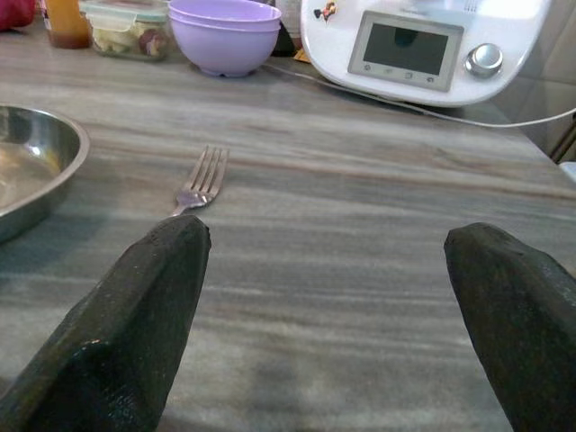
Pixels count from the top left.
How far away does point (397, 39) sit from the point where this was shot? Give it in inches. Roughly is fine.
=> About 17 in
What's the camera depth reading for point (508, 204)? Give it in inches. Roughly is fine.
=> About 12 in
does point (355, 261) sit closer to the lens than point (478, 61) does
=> Yep
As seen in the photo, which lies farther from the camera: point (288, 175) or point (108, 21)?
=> Point (108, 21)
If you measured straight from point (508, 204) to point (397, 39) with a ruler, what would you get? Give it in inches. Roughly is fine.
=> About 10 in
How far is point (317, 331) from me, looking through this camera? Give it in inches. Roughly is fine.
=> About 7 in
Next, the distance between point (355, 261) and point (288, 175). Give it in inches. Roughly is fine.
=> About 4 in
